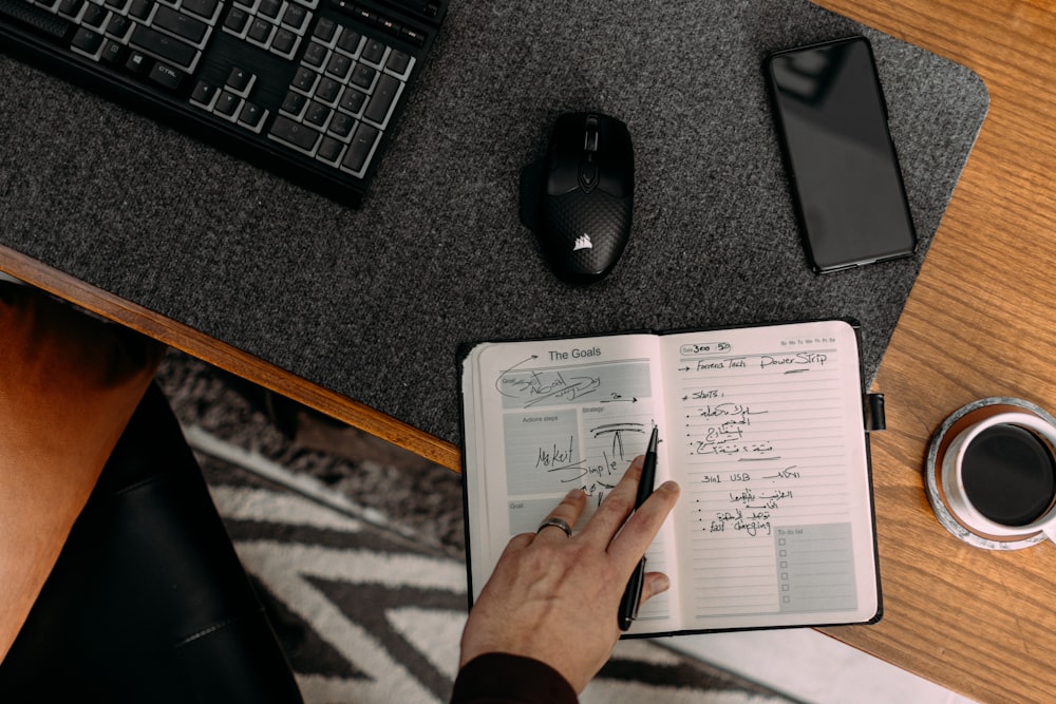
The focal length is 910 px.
What's the biggest dimension of the black computer mouse located at 582,195? [millimeters] Number only. 117
How long does the black pen located at 640,570 measure from end to end? [millimeters] Number only. 140
I'm curious how wide the black smartphone located at 840,153 is. [millimeters] Number only. 77
Distance of the notebook page located at 772,476 relative to the black smartphone located at 840,153? [millimeters] Number only. 235
Can the hand, opened 700mm, get around the open notebook located at 712,444? Yes
Length of the black smartphone located at 840,153? [millimeters] Number only. 160
